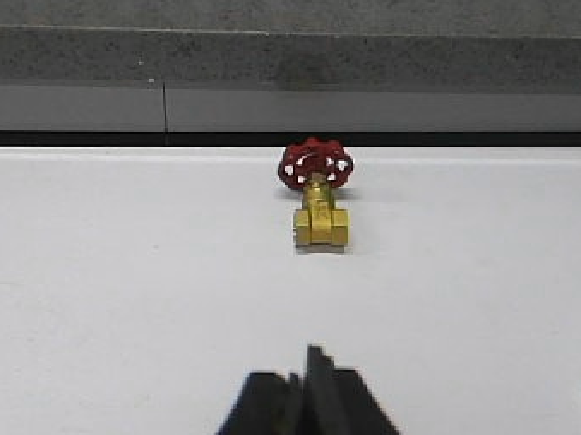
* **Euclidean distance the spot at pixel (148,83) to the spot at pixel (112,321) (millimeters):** 189
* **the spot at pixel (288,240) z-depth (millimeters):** 552
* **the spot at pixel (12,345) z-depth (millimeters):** 473
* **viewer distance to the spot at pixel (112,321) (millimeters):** 490
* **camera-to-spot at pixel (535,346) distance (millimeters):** 484
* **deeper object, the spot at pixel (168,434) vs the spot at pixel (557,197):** spot at pixel (557,197)
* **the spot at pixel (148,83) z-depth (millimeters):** 598
